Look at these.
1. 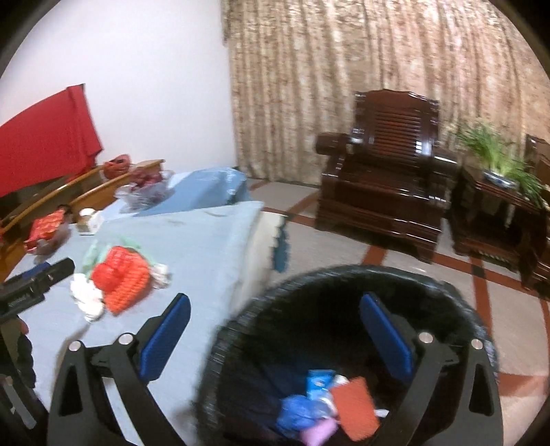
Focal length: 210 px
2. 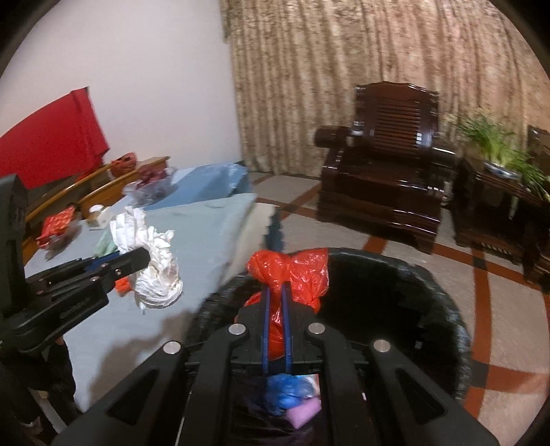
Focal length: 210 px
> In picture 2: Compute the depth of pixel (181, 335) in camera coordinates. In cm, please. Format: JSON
{"result_cm": 23.8}
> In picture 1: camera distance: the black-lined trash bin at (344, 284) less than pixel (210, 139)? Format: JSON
{"result": true}
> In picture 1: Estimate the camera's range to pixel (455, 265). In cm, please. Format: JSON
{"result_cm": 91.6}
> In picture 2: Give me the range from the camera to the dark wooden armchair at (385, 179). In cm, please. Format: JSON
{"result_cm": 104.7}
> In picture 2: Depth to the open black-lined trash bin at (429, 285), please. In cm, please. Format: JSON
{"result_cm": 22.4}
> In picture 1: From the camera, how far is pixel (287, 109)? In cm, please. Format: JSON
{"result_cm": 194.1}
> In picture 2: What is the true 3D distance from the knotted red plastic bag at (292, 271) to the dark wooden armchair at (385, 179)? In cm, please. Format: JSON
{"result_cm": 114.2}
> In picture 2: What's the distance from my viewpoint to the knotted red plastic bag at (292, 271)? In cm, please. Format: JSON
{"result_cm": 14.2}
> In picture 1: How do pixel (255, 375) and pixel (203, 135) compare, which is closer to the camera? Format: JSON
{"result": "pixel (255, 375)"}
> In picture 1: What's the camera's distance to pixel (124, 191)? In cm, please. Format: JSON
{"result_cm": 66.5}
